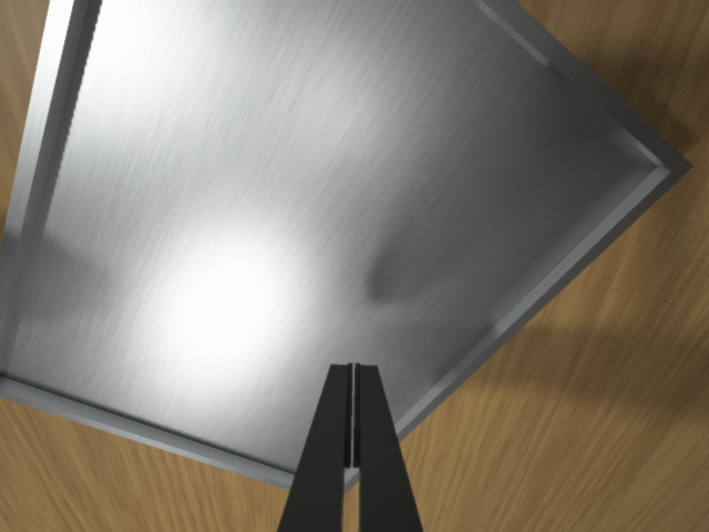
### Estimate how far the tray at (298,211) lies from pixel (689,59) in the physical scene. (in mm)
155 millimetres.

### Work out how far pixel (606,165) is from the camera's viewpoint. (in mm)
147 millimetres.

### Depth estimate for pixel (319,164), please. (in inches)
6 inches.

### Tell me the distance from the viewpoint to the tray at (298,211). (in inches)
6 inches.

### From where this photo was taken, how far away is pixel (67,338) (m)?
0.18 metres.

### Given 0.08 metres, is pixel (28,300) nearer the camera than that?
Nope.

